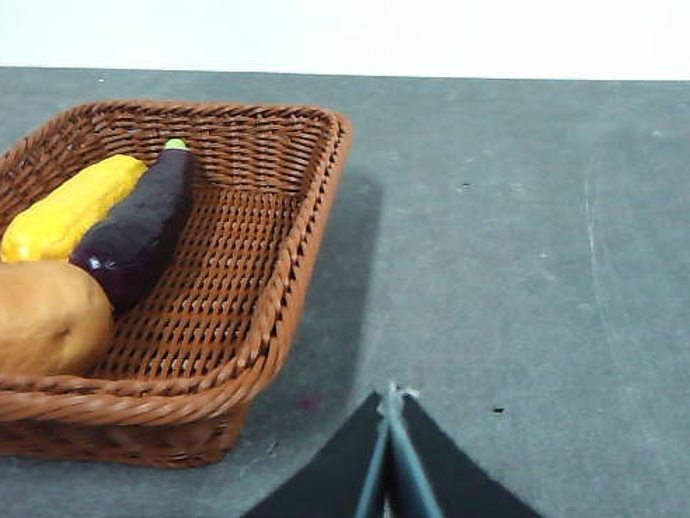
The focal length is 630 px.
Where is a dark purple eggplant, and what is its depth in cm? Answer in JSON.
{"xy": [128, 249], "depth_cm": 30.9}
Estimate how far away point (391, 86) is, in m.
0.699
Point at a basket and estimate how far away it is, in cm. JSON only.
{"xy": [204, 344], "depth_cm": 30.9}
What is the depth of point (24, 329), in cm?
24.4
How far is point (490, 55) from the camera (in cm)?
70.8
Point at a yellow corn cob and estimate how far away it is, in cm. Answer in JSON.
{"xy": [44, 232], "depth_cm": 31.4}
